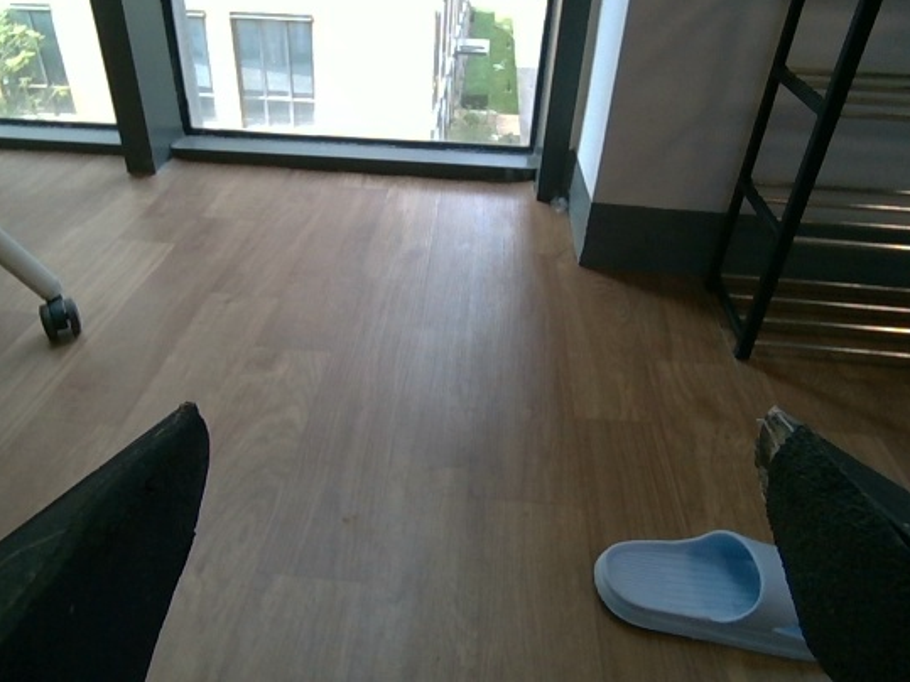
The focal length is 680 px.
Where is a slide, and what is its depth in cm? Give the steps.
Pixel: (696, 579)
Edges: (699, 639), (721, 530)
Span in the image = √((721 − 699)² + (639 − 530)²) = 111 px
Real span ≈ 9.6 cm
Distance from the camera = focal length × real span ÷ span in the image = 680 × 9.6 ÷ 111 = 58.8 cm
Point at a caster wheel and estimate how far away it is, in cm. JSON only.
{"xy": [56, 318], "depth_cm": 90.0}
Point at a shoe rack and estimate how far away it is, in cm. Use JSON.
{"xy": [819, 124], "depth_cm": 69.7}
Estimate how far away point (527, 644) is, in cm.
56.8
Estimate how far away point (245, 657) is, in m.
0.552
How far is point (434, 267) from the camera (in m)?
1.090
